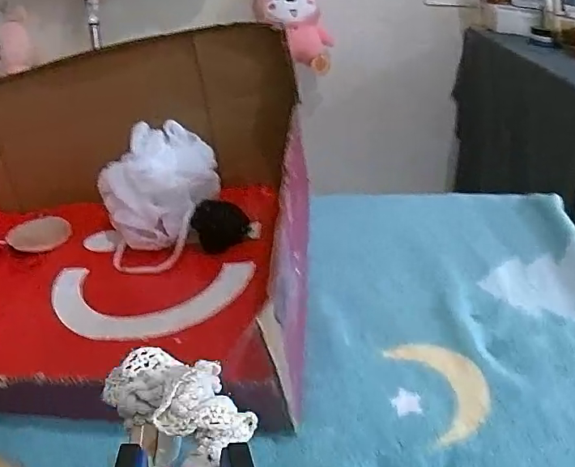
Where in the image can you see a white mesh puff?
(158, 184)

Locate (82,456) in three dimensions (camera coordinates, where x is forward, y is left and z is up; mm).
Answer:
(197, 92, -101)

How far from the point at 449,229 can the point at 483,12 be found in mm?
995

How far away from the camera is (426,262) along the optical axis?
31.6 centimetres

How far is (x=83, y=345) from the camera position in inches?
10.33

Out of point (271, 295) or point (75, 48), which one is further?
point (75, 48)

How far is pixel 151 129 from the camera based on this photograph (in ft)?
1.206

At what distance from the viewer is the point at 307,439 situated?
0.202 metres

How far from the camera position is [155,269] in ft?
1.055

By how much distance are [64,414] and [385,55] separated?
1.190 metres

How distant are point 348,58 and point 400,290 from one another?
3.430 feet

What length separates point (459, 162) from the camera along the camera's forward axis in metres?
1.286

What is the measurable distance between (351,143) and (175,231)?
3.461ft

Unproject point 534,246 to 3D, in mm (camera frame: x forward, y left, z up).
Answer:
(325, -176, -1)

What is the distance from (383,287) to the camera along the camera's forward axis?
11.70 inches

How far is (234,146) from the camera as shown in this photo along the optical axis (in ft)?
1.348

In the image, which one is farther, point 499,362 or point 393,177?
point 393,177

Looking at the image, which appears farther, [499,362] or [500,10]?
[500,10]
